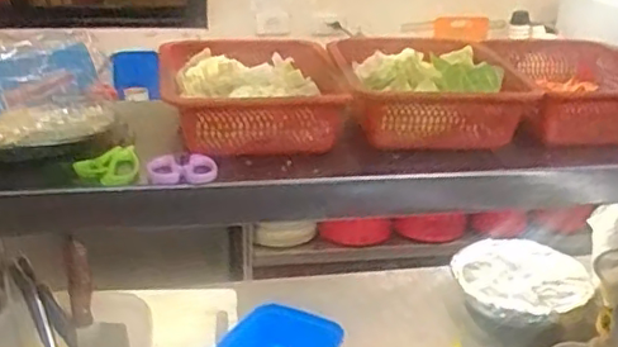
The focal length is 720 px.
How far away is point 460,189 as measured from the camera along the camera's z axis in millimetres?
818

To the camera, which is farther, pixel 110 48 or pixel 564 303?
pixel 110 48

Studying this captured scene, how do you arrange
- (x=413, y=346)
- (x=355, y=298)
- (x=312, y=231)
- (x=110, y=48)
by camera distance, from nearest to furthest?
(x=413, y=346) → (x=355, y=298) → (x=312, y=231) → (x=110, y=48)

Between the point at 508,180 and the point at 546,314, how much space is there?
1.755 feet

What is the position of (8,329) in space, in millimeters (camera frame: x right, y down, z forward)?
(-433, 225, 1035)

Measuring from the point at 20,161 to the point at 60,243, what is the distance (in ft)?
1.002

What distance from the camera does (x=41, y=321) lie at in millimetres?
1043

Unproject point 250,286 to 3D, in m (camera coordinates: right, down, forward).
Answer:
(-0.120, 0.231, 1.467)

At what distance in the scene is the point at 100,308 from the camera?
41.91 inches

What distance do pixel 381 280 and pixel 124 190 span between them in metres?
0.784

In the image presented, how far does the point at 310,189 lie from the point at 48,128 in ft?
0.957

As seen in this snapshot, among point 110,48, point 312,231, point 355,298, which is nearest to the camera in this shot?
point 355,298

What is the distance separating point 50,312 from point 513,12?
79.05 inches

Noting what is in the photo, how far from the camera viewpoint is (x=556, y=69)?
1.100 metres

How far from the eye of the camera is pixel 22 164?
0.764 meters

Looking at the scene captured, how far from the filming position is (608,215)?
1276 mm

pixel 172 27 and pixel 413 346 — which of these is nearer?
pixel 413 346

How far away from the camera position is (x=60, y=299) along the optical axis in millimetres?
1052

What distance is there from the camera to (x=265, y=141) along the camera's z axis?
830 millimetres

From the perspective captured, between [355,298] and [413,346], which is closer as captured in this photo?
[413,346]

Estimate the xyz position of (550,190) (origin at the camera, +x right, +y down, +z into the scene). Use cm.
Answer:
(28.0, 2.0, 84.2)

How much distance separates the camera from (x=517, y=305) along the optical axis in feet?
4.215

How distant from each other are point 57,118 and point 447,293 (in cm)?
81.3
